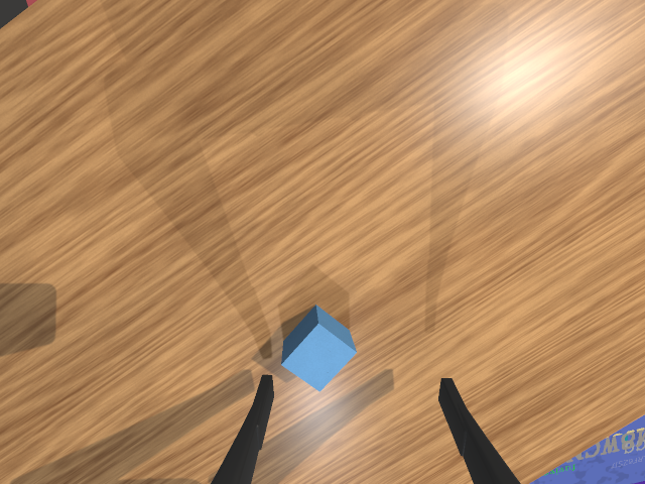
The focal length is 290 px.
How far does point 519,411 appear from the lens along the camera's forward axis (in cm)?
19.0

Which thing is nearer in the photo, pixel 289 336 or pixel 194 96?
pixel 194 96

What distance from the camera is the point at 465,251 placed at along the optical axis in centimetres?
16.4

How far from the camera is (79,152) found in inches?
5.43

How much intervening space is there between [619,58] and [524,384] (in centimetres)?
18.9

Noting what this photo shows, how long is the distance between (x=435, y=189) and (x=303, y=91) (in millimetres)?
83

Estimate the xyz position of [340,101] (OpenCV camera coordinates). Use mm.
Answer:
(9, -69, 142)

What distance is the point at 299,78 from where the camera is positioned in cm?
13.9

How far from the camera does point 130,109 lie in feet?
0.446

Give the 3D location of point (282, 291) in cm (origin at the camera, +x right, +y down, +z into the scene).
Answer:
(-2.2, 2.7, 16.0)

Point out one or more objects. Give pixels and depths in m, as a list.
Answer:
- block (317, 348): 0.144 m

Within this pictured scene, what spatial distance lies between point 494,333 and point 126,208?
8.49 inches

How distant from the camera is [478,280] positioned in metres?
0.168

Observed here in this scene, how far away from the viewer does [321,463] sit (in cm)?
18.6

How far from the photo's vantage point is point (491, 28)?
14.1cm

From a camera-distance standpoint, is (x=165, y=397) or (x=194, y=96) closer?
(x=194, y=96)

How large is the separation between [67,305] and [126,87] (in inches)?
4.49
